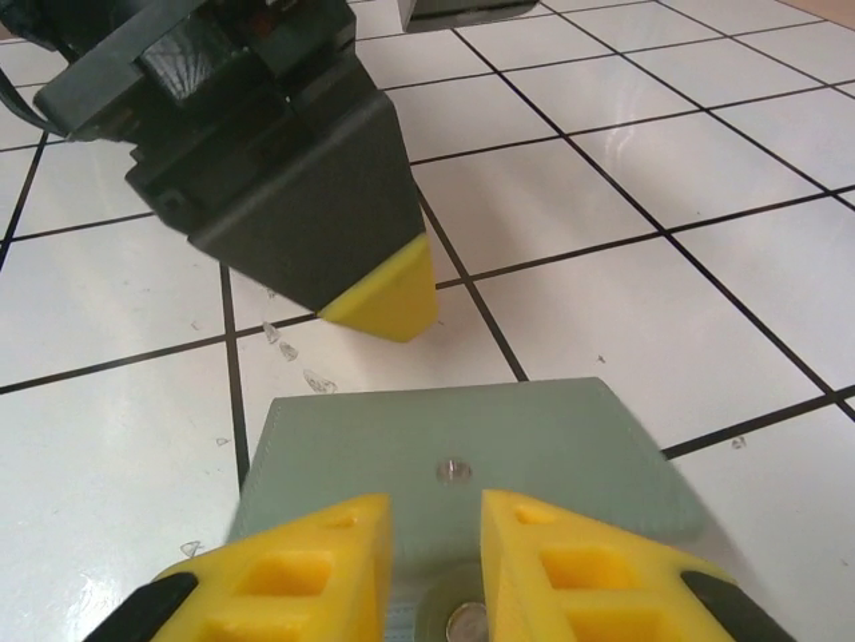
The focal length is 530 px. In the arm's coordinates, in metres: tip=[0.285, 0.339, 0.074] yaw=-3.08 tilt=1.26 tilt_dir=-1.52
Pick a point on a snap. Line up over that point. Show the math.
Snap: pixel (456, 471)
Spot straight below the gripper: (437, 576)
Gap right in the picture ≈ 0.006 m
Gap up in the picture ≈ 0.028 m
Picture right, in the arm's axes = (cos(yaw), sin(yaw)) = (cos(-3.08), sin(-3.08)) = (-0.998, -0.062)
Picture up, in the arm's axes = (-sin(yaw), cos(yaw)) = (0.062, -0.998)
Move = gap right * picture right + gap up * picture up = 0.006 * (-0.998, -0.062) + 0.028 * (0.062, -0.998) = (-0.004, -0.028) m
Goal = tip + move = (0.285, 0.339) + (-0.004, -0.028) = (0.281, 0.311) m
Length of the move = sqrt((-0.004)^2 + (-0.028)^2) = 0.028 m
Already lined up (within 0.02 m)? 0.028 >= 0.02, so no
